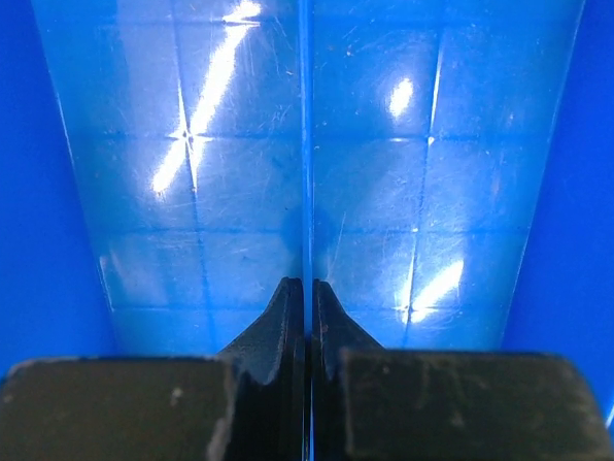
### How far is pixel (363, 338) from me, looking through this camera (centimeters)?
It's 9 cm away.

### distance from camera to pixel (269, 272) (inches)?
It's roughly 7 in from the lens.

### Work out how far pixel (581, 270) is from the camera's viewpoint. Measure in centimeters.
Its depth is about 14 cm.

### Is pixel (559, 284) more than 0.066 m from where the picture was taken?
Yes

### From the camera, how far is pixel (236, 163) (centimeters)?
It's about 16 cm away.

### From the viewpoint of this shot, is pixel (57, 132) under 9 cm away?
No

